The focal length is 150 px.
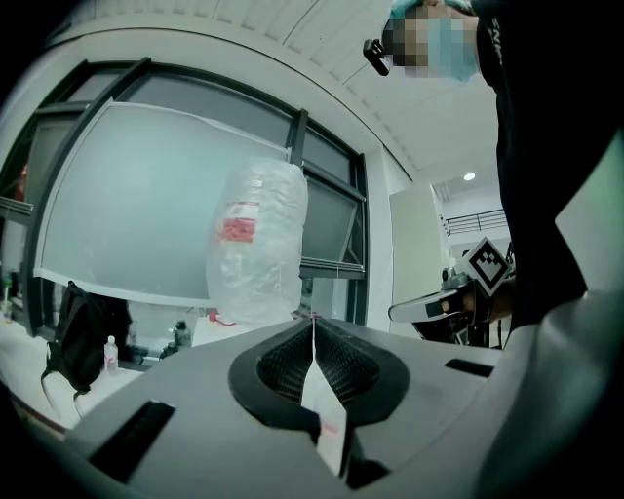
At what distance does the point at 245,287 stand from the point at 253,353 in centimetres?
26.2

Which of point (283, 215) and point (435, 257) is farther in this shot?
point (435, 257)

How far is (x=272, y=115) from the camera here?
3.946 feet

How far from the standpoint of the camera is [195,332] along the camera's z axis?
303 mm

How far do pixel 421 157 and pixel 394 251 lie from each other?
2.17 m

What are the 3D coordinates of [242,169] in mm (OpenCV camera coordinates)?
(-203, -229, 375)

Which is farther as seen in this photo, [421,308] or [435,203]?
[435,203]

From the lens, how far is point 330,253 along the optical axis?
1555 mm

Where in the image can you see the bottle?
(110, 356)

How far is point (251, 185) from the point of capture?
34.8 centimetres

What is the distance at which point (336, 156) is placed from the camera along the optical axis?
177.9 centimetres

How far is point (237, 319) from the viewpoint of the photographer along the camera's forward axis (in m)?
0.33

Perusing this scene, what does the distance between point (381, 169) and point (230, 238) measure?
1927mm

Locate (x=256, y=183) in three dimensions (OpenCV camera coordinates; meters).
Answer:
(-0.141, -0.164, 0.346)

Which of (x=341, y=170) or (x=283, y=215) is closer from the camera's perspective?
(x=283, y=215)

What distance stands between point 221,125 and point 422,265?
81.49 inches

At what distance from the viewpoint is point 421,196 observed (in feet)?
3.92

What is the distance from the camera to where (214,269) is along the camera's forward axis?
0.33m
